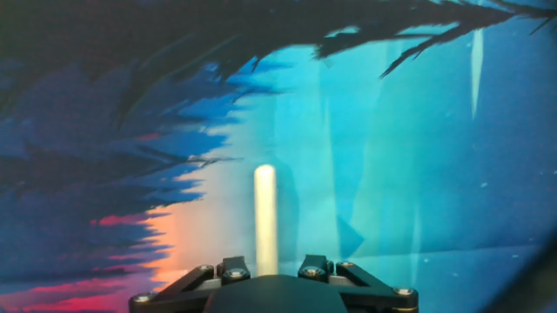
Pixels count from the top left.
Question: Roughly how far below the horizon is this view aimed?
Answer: 87°

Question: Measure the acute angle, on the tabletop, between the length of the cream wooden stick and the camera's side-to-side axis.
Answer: 88°

